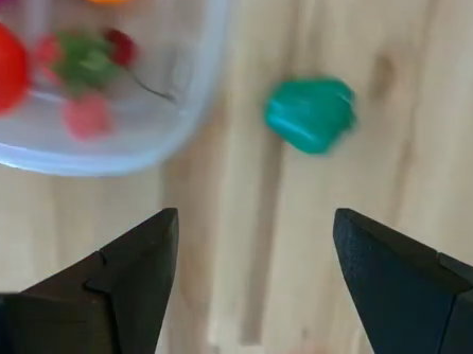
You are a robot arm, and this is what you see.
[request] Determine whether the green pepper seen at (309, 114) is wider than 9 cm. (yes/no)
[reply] no
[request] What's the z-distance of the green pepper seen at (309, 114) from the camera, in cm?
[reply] 20.7
